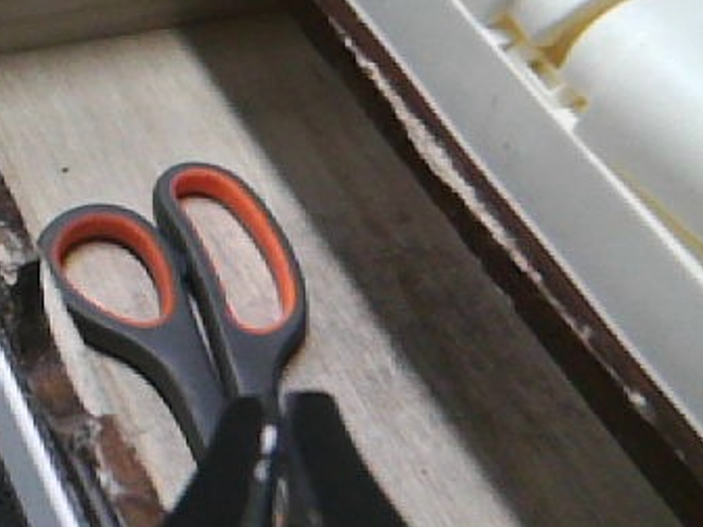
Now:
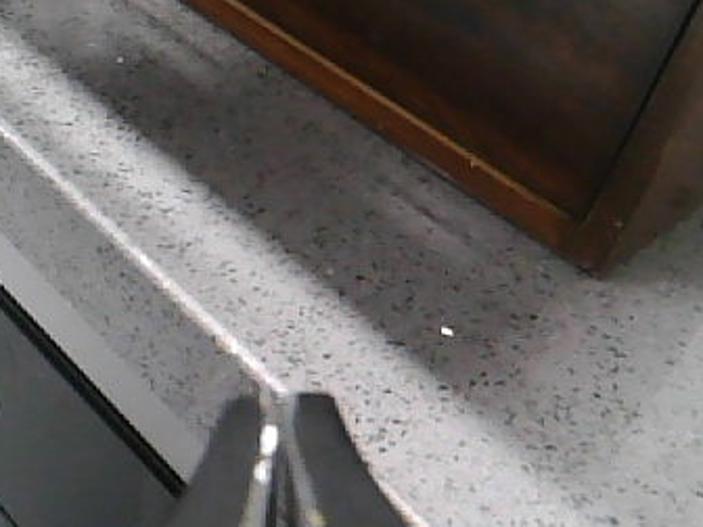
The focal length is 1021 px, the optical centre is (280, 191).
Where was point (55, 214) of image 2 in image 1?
out of view
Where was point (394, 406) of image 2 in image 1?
out of view
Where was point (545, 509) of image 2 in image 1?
out of view
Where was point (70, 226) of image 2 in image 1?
out of view
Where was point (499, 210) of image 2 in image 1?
out of view
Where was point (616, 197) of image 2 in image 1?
out of view
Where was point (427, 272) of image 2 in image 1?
out of view
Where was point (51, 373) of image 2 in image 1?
out of view
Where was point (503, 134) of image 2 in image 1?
out of view
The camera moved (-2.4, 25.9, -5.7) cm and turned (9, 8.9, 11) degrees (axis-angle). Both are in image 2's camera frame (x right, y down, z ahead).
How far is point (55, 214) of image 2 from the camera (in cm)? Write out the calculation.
Same point in image 1: out of view, so can't triangulate
Depth by eye ≈ 32.6 cm
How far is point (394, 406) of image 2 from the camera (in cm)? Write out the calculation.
Same point in image 1: out of view, so can't triangulate
Depth by eye ≈ 27.0 cm
